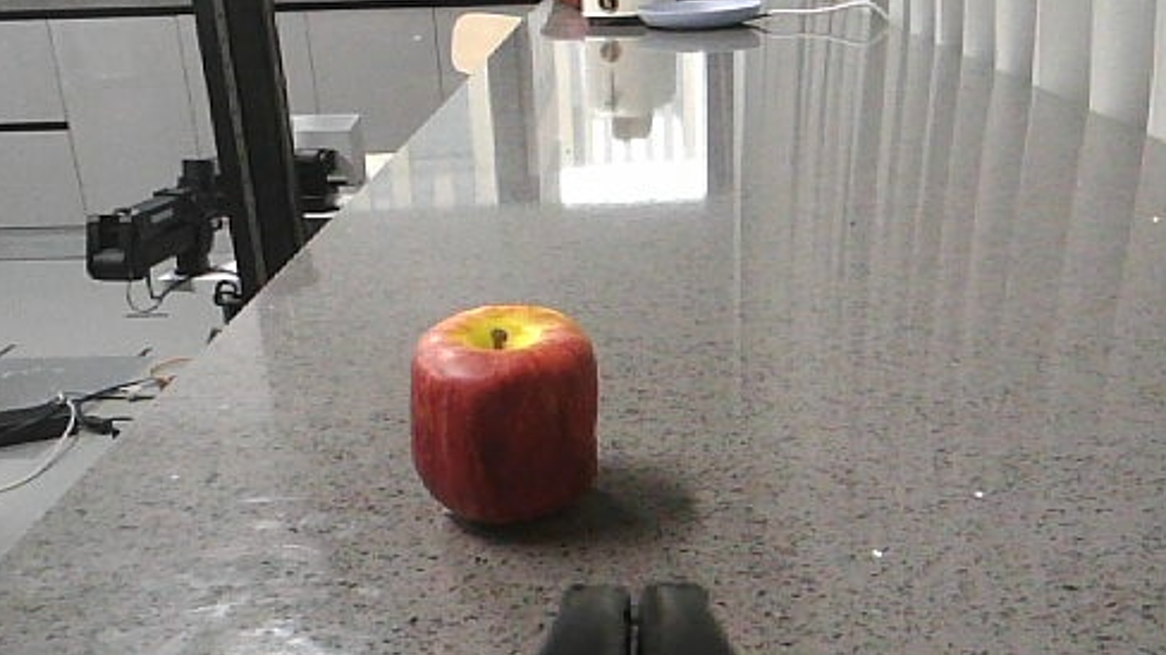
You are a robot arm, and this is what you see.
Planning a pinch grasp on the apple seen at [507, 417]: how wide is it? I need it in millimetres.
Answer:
around 62 mm
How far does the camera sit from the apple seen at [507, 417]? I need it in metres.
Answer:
around 0.380 m
